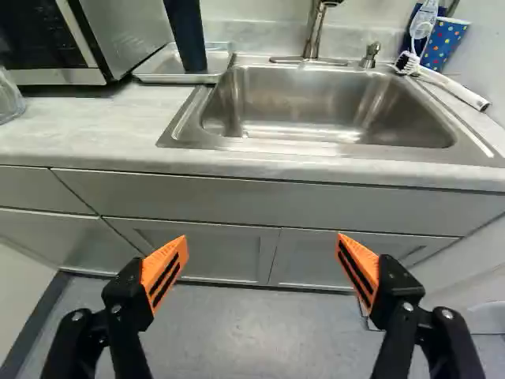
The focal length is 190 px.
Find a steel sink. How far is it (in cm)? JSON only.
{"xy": [331, 107], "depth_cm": 67.4}
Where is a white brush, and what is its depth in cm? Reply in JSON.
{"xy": [454, 86], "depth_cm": 48.7}
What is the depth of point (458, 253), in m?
0.528
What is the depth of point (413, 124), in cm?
48.9
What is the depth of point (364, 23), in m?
0.616
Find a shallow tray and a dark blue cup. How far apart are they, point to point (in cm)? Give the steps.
Shallow tray: at (150, 67), depth ≈ 51.0 cm
Dark blue cup: at (187, 35), depth ≈ 47.6 cm
Offset across the image ≈ 12.8 cm
Depth offset = 51.0 − 47.6 = 3.4 cm
Total distance = √(offset across the image² + depth offset²) = √(12.8² + 3.4²) = 13.2 cm
